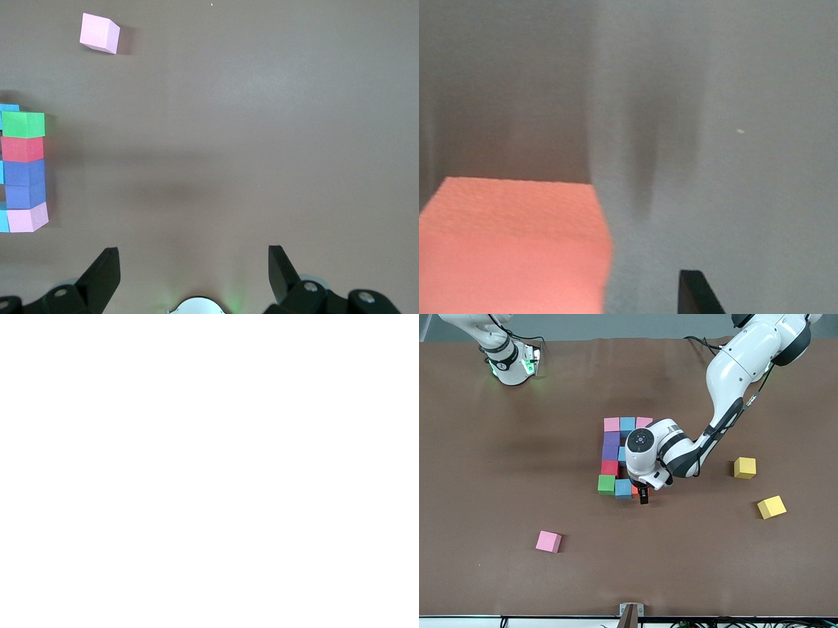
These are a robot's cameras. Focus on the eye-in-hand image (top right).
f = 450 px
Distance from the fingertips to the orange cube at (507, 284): 47 mm.
